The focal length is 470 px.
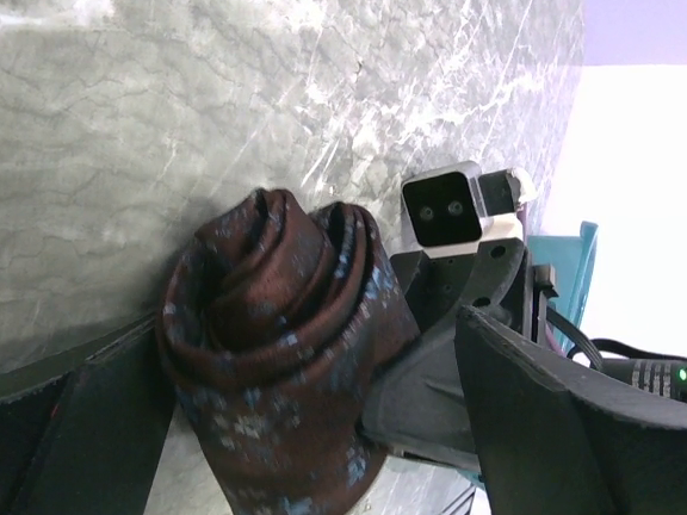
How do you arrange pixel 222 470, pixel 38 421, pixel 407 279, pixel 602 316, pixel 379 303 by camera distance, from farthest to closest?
pixel 602 316, pixel 407 279, pixel 379 303, pixel 222 470, pixel 38 421

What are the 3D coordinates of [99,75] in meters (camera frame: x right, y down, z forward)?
(-0.060, -0.045, 0.113)

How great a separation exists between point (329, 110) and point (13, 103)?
121 mm

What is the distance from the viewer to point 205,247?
0.125 m

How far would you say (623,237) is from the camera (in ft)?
2.317

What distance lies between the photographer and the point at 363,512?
13.20 inches

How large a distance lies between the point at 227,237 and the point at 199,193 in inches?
1.24

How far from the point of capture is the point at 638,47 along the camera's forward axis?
0.710 m

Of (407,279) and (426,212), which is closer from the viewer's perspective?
(407,279)

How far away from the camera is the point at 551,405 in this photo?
3.16 inches

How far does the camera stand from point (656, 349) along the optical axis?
0.656 m

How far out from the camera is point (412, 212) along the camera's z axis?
10.78 inches

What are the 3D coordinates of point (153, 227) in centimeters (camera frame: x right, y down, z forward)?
(-5.6, -0.9, 13.6)

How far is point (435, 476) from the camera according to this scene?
0.497 meters

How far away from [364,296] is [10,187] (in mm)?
89

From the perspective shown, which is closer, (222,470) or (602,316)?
(222,470)

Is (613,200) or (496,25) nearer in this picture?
(496,25)

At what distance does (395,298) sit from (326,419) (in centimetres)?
4.9

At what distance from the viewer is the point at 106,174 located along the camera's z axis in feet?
0.395

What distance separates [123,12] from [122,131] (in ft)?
0.095

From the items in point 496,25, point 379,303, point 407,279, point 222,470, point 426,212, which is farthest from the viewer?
point 496,25

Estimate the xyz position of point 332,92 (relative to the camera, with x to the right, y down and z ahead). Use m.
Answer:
(-0.005, -0.069, 0.195)

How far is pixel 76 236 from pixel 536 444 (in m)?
0.115
